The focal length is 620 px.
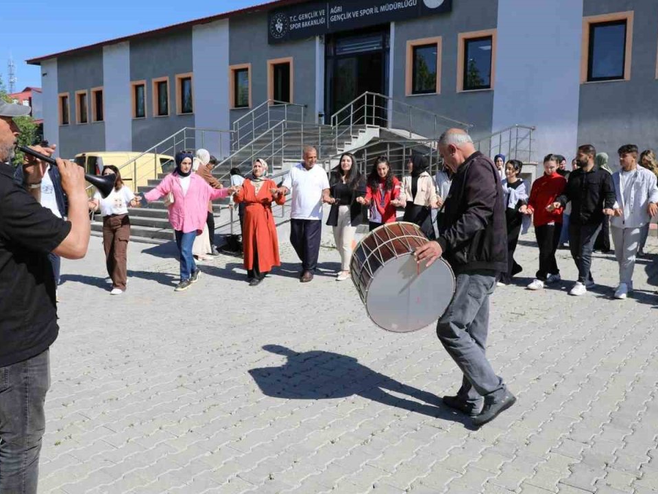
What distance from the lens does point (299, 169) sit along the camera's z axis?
9.31 metres

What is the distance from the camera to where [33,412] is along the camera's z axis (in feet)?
8.48

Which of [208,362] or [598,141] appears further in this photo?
[598,141]

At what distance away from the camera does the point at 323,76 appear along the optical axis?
20141 millimetres

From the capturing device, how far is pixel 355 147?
16858mm

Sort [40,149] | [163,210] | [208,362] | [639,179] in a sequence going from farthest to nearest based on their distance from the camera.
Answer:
[163,210] → [639,179] → [208,362] → [40,149]

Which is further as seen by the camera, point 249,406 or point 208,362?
point 208,362

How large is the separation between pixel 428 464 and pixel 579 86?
1375 centimetres

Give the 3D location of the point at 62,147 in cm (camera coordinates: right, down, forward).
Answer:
(-1316, -488, 3050)

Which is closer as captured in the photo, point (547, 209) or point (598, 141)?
point (547, 209)

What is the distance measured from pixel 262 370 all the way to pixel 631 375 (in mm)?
3027

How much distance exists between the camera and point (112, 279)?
27.8ft

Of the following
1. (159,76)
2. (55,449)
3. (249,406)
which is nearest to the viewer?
(55,449)

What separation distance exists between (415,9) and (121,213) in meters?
12.1

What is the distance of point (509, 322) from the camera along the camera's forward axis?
22.4 ft

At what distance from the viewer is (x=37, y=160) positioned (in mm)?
3128

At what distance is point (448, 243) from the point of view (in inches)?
152

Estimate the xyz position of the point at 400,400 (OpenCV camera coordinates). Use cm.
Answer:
(52, 112, 457)

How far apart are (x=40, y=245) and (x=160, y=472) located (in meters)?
1.63

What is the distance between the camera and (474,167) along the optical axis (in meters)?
3.92

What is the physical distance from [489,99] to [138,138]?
15709mm

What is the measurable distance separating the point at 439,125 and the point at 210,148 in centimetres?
949

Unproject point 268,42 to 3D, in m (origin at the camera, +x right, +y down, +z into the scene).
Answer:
(-2.06, -6.95, 21.12)
